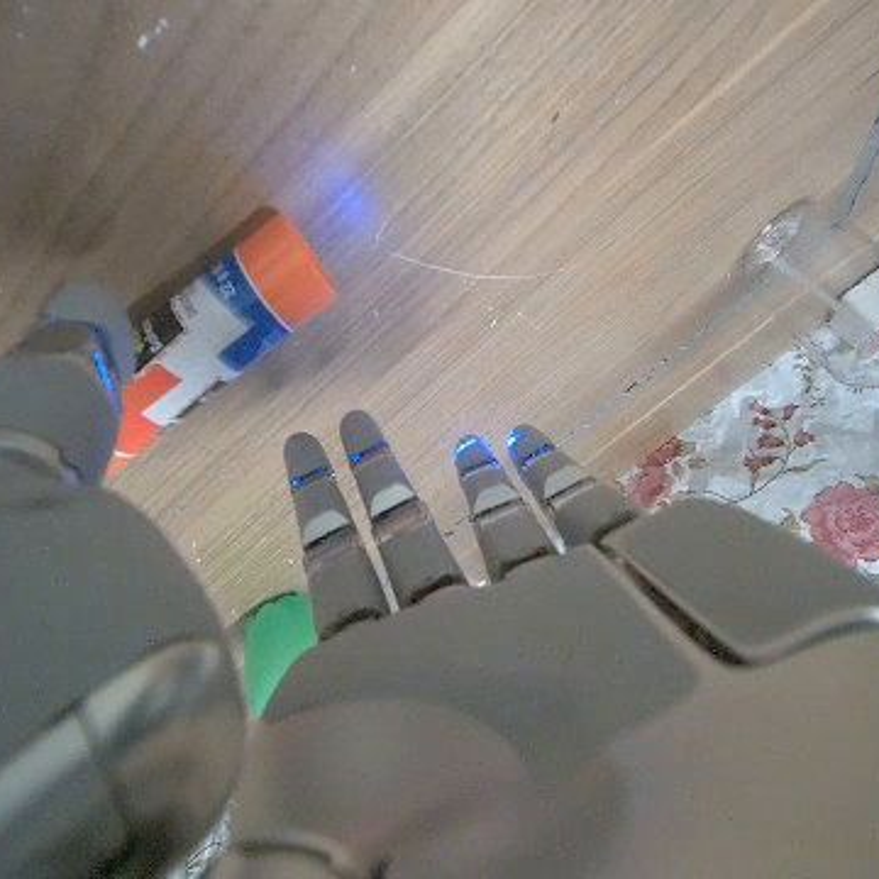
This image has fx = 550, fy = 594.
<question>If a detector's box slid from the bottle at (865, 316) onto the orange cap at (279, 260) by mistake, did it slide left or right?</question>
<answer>left</answer>
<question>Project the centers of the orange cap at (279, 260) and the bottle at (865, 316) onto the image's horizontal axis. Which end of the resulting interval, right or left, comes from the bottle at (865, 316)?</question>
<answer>right</answer>
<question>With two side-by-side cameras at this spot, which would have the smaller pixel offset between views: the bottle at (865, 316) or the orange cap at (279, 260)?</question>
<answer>the bottle</answer>
